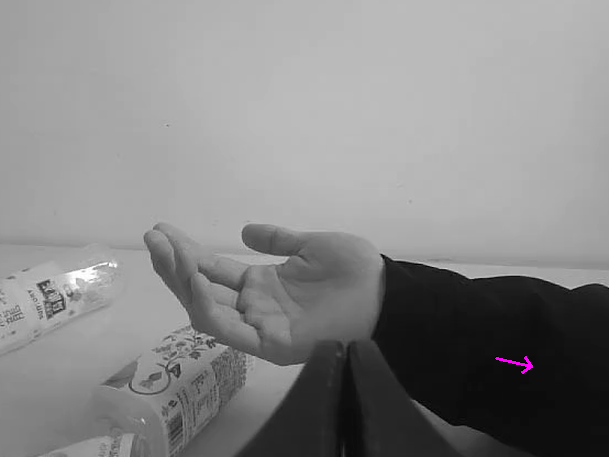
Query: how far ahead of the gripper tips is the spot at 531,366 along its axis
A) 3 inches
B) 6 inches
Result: B) 6 inches
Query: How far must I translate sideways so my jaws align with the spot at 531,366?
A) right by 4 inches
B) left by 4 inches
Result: A) right by 4 inches
